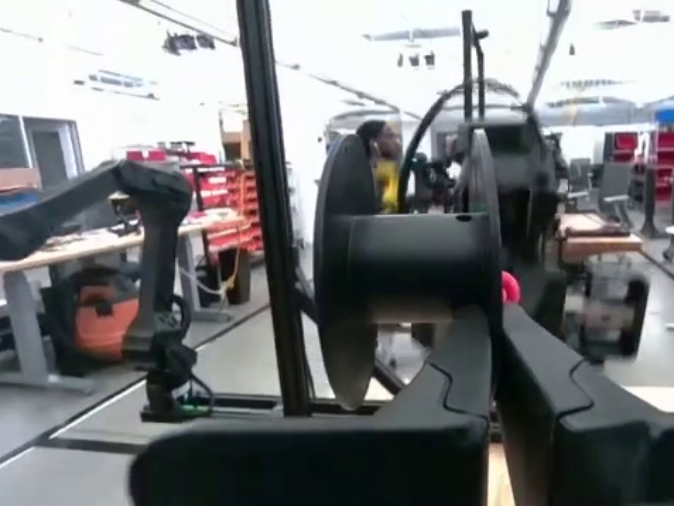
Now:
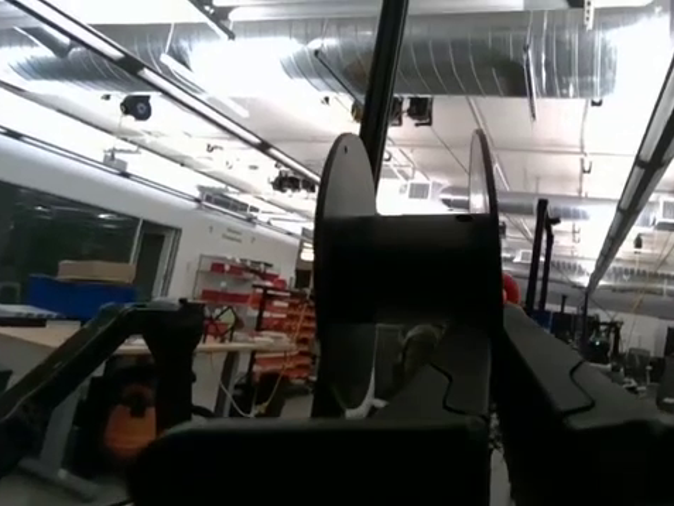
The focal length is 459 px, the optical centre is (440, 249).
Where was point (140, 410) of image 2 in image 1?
[107, 308]
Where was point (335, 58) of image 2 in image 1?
out of view
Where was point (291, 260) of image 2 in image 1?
[215, 134]
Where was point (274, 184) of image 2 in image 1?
[166, 47]
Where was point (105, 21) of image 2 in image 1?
out of view
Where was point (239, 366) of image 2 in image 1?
[194, 250]
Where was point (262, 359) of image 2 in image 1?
[215, 239]
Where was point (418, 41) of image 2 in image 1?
out of view
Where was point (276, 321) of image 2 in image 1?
[217, 198]
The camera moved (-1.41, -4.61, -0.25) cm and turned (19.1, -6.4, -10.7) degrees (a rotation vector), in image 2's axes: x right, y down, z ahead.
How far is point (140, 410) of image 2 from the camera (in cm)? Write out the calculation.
Same point in image 1: (107, 308)
Lens distortion: small
Corrected for the turn = (107, 308) rotated by (-19.1, 6.4, 10.7) degrees = (139, 403)
Parallax in y = 403 − 410 = -7 px, too small to triangulate
Depth by eye ≈ 278.3 cm
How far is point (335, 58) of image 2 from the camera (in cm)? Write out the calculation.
Same point in image 1: out of view, so can't triangulate
Depth by eye ≈ 287.3 cm
